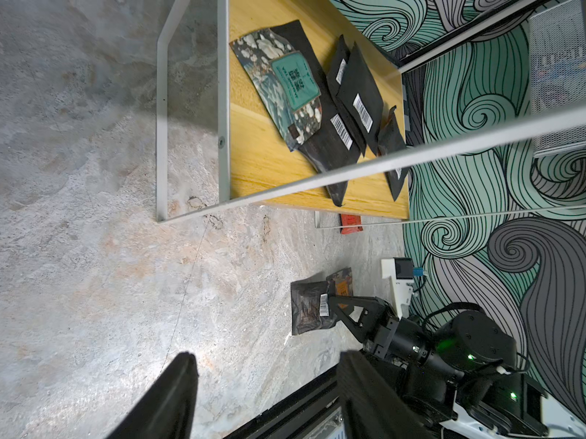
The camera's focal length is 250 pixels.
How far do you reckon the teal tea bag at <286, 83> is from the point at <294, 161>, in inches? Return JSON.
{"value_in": 2.1}
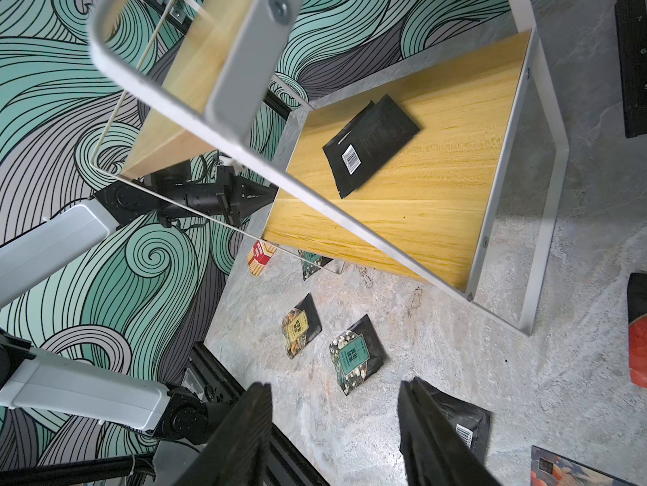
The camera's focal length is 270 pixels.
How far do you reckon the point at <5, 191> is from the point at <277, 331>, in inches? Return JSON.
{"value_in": 23.2}
